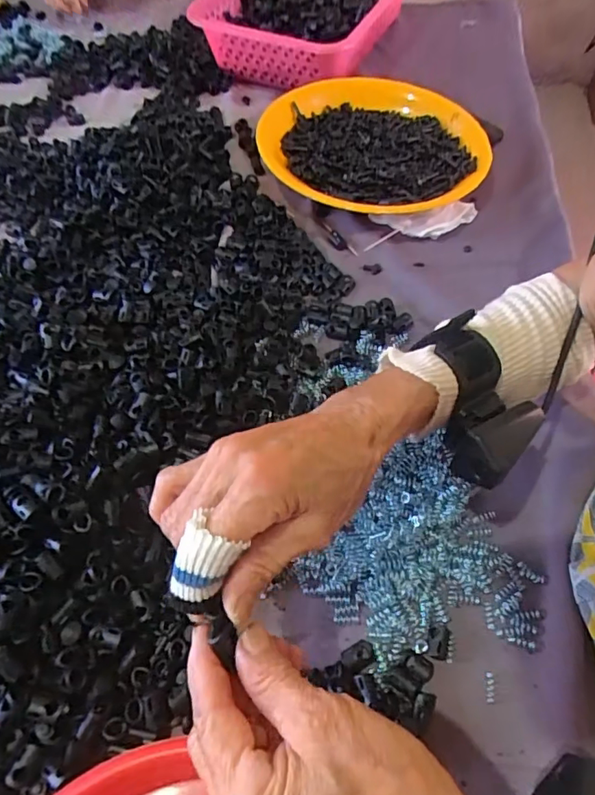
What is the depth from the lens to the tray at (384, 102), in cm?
56.0
